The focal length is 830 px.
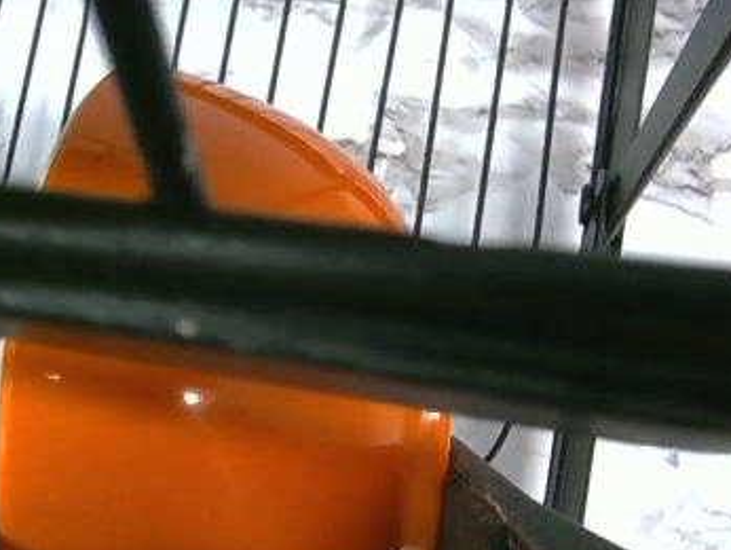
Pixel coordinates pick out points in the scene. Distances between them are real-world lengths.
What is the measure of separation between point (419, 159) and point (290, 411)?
0.629 ft

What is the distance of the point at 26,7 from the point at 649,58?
8.96 inches

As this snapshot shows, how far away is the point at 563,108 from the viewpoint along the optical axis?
11.24 inches

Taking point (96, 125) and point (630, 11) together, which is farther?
point (630, 11)

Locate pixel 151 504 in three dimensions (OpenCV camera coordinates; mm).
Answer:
(-26, 28, 98)

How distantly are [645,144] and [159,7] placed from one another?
0.589 feet

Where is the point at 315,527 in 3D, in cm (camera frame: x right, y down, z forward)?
(-0.7, 3.4, 10.8)

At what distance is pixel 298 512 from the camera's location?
106 mm

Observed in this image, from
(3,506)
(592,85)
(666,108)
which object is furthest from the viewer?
(592,85)

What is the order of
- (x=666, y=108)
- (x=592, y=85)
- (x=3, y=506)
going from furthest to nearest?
(x=592, y=85), (x=666, y=108), (x=3, y=506)

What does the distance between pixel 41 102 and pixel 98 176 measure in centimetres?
22.7

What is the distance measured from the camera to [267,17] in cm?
30.4

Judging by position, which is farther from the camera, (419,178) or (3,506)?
(419,178)

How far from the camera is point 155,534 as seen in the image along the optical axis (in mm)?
98

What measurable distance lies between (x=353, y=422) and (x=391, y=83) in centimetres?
20.2

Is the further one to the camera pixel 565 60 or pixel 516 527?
pixel 565 60

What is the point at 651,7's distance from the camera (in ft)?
0.941

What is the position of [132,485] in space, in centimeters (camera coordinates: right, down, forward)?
(-2.8, 2.6, 9.7)

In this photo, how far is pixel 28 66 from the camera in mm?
311

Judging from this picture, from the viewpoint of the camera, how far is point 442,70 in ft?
0.961

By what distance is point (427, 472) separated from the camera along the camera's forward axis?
0.397 ft

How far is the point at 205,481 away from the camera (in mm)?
100

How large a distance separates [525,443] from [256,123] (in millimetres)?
174
